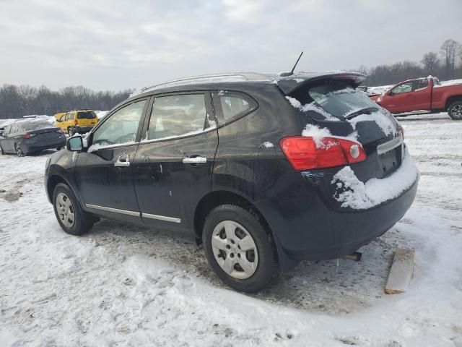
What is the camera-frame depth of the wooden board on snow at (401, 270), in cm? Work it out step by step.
Edge pixels: (407, 248), (394, 294)
Physical size across the view ~ 39.9 cm
Apparent size = sqrt((407 - 394)**2 + (294 - 248)**2) = 48 px
Focal length ~ 350 px
Distance from the camera = focal length * physical size / apparent size = 350 * 39.9 / 48 = 290.9 cm
